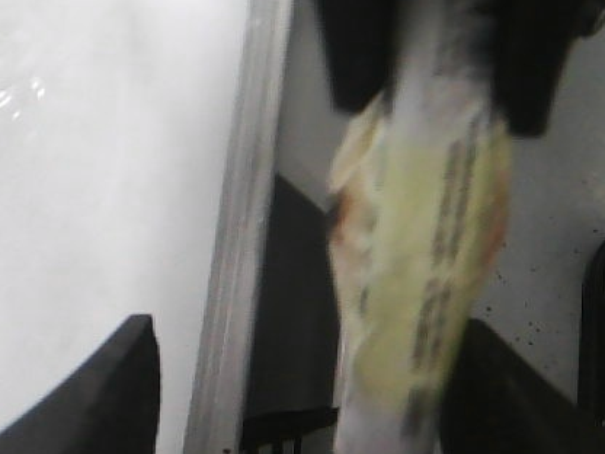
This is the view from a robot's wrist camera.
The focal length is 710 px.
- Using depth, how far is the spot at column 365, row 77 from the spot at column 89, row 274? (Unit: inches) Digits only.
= 6.7
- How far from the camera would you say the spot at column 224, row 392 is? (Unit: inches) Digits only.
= 10.4
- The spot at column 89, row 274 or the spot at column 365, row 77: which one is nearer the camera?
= spot at column 365, row 77
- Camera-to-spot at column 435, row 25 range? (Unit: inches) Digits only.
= 3.5
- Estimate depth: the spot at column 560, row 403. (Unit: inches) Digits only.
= 3.5
